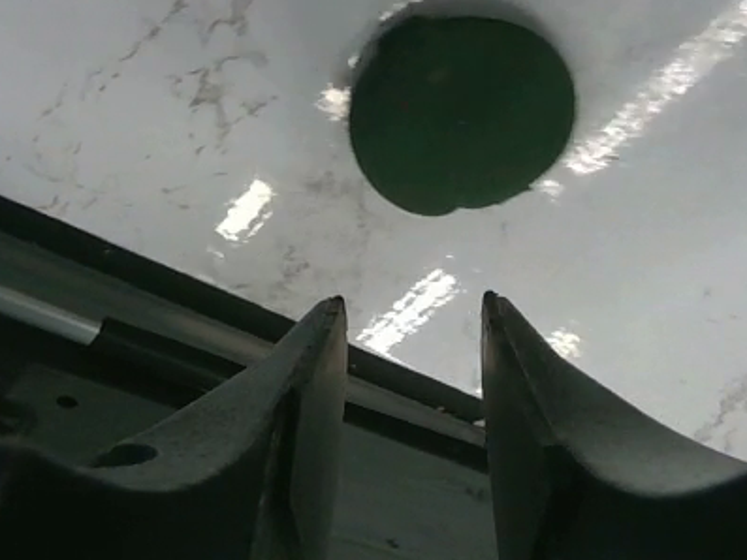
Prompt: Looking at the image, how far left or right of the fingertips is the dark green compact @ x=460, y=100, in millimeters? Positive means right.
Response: +11

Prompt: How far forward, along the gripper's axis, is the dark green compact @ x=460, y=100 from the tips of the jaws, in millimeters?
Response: 44

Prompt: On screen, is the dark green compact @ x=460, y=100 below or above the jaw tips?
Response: above

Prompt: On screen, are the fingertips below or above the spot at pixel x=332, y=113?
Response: below

